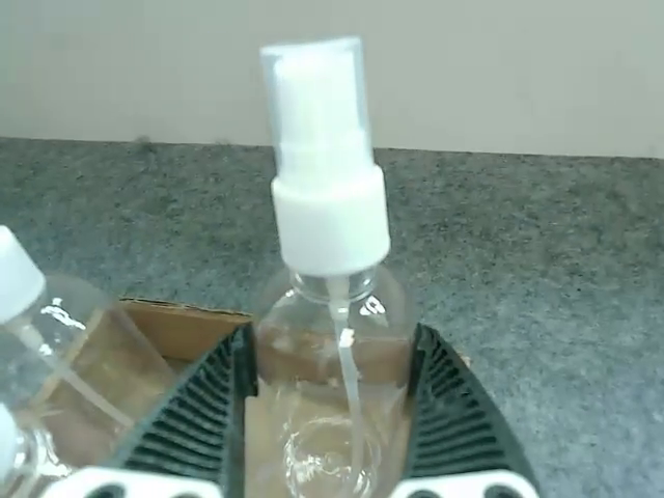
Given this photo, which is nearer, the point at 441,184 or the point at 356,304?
the point at 356,304

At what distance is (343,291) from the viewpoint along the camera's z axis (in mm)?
97

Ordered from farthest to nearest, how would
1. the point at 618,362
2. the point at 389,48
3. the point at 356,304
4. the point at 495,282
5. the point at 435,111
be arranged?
the point at 435,111, the point at 389,48, the point at 495,282, the point at 618,362, the point at 356,304

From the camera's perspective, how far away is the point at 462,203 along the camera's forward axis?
0.272 metres

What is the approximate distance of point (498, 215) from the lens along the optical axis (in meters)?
0.264

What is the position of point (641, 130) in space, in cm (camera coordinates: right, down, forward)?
(17.4, -7.0, 27.4)

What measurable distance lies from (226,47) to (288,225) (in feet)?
0.762

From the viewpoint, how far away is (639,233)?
9.69 inches

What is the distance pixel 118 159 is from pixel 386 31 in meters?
0.205

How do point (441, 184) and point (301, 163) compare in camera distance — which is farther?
point (441, 184)

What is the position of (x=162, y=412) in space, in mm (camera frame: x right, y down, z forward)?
(-32, 29, 84)

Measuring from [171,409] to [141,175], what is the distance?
0.268 metres

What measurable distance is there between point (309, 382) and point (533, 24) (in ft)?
0.740

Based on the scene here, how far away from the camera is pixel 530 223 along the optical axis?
258 mm

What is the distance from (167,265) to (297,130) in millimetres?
205

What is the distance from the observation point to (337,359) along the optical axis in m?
0.103

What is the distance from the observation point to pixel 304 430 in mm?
118

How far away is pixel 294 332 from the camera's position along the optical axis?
104 millimetres

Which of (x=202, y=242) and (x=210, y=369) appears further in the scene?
(x=202, y=242)

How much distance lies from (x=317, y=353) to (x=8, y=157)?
1.166ft

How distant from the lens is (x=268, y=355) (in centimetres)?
10.7

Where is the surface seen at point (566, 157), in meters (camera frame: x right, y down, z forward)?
(0.138, -0.057, 0.290)

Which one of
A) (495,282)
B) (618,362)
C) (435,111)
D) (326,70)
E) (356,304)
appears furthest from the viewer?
(435,111)
